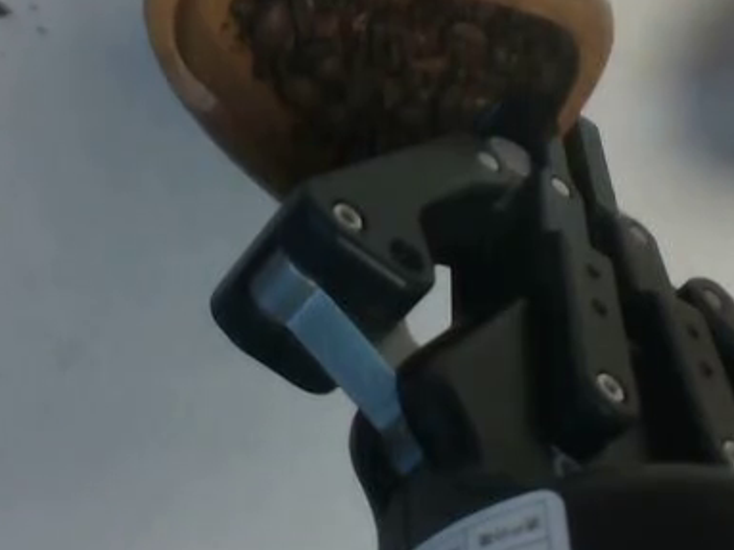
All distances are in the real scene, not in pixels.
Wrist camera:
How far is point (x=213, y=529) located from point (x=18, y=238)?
16.4 cm
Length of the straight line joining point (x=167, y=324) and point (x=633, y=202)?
17.5 cm
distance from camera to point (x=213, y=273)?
41.8 cm
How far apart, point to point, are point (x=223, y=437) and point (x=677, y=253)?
19.1 cm
